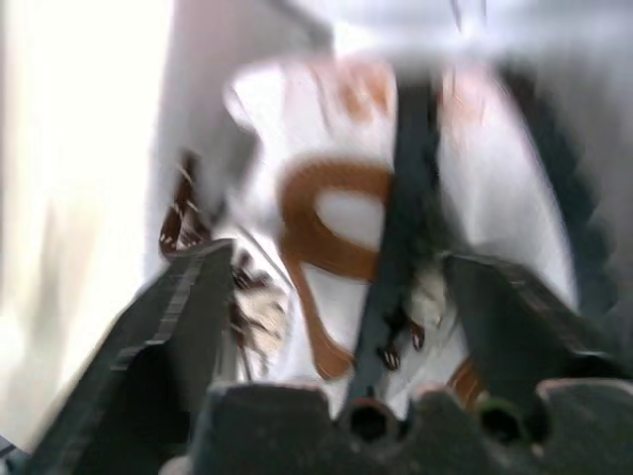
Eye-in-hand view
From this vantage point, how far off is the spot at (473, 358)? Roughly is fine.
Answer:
0.09 m
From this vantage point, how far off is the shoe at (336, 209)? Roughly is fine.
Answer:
0.10 m
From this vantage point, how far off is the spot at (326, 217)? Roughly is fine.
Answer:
0.10 m
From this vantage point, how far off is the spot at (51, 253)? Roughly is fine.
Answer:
0.29 m
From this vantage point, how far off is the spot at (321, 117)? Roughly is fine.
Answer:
0.10 m
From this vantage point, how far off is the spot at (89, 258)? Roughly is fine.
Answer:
0.27 m
